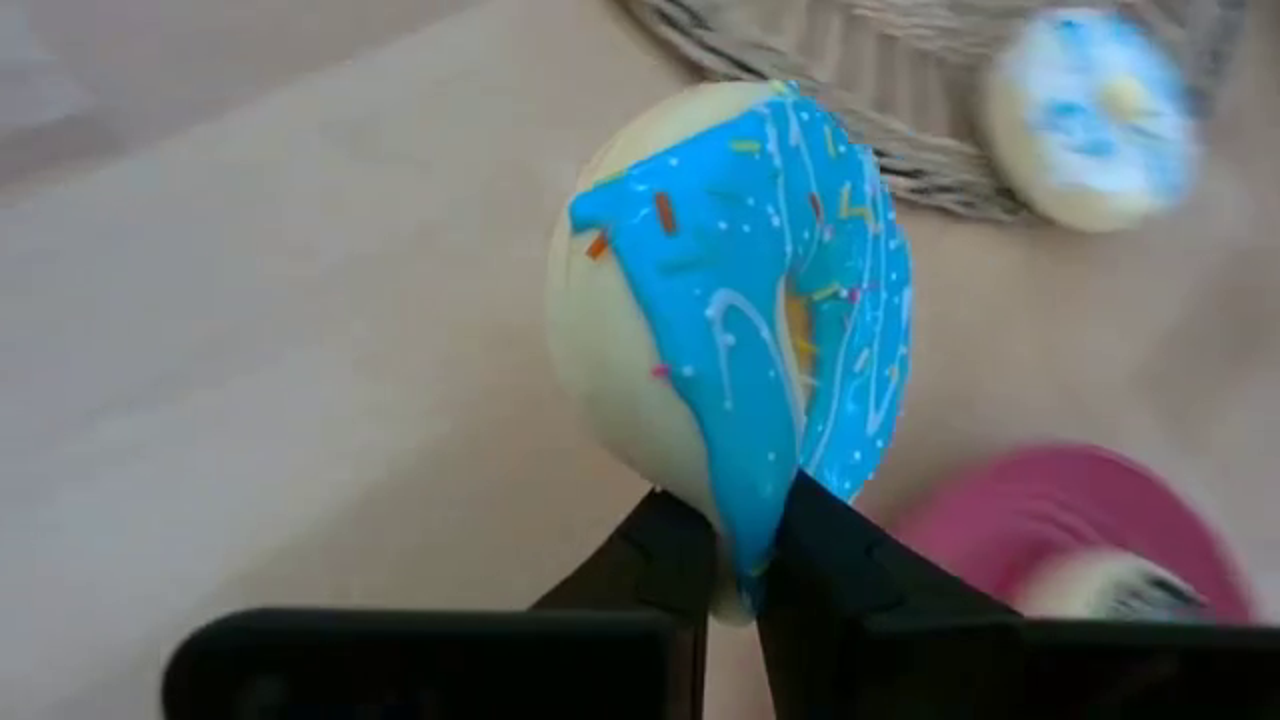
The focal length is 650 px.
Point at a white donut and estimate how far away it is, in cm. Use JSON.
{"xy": [1087, 119], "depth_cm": 22.3}
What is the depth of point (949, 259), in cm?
23.8
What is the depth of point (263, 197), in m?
0.158
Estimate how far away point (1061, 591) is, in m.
0.202
